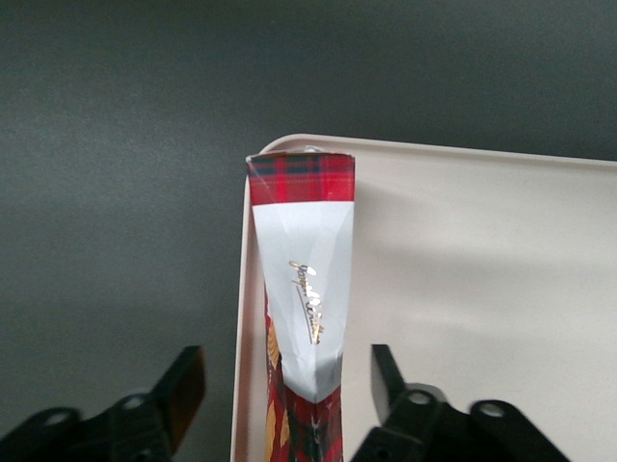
If I'm looking through this camera, how far away is the red cookie box at (303, 279)? Use a full sentence.
The distance between the camera and the red cookie box at (303, 279) comes out to 14.4 cm.
If I'm looking through this camera, how far away is the point at (456, 104)? Use a full sentence.
The distance between the camera and the point at (456, 104) comes out to 23.9 cm.
If I'm looking through this camera, how far away is the cream-white tray at (483, 289)? Use a full sentence.
The distance between the camera and the cream-white tray at (483, 289) comes out to 24.8 cm.
If I'm looking through this camera, how far away is the point at (424, 124)? Use a full sentence.
The distance between the camera and the point at (424, 124) comes out to 23.9 cm.
